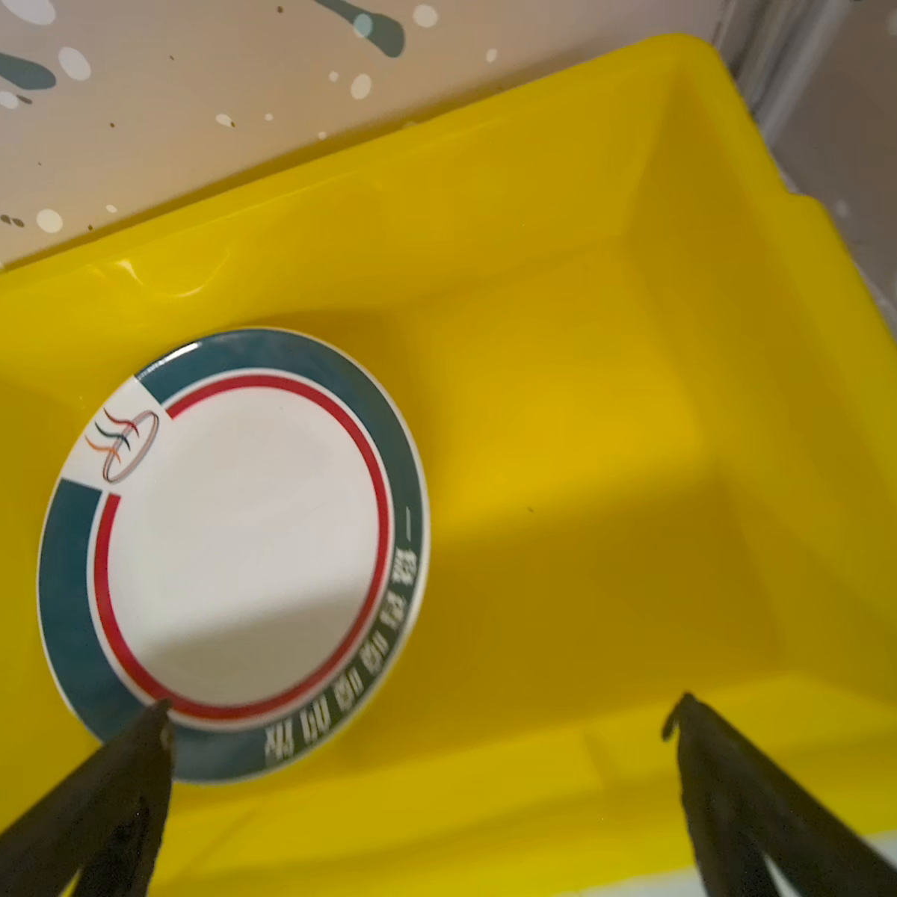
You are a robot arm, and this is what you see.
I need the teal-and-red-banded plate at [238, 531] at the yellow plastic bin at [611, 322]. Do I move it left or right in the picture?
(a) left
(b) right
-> b
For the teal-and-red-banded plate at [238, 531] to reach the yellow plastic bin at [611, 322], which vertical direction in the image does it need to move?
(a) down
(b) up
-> b
